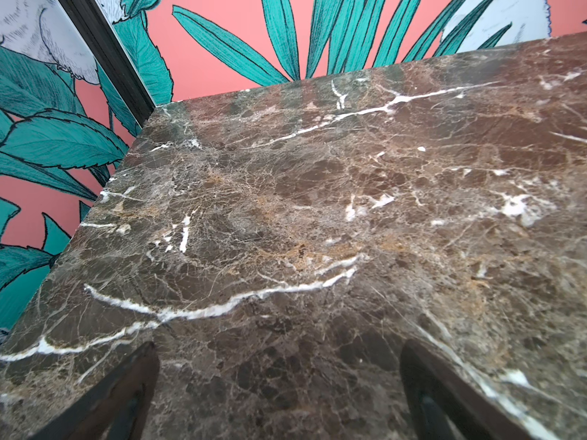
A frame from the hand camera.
For pixel column 401, row 413 versus pixel column 310, row 70, closer to the camera is pixel column 401, row 413.
Comparing pixel column 336, row 310 and pixel column 35, row 310, the smaller distance from the camera belongs to pixel column 336, row 310.
Between pixel column 280, row 31 and pixel column 250, row 315, the nearer to the camera turns out to be pixel column 250, row 315.
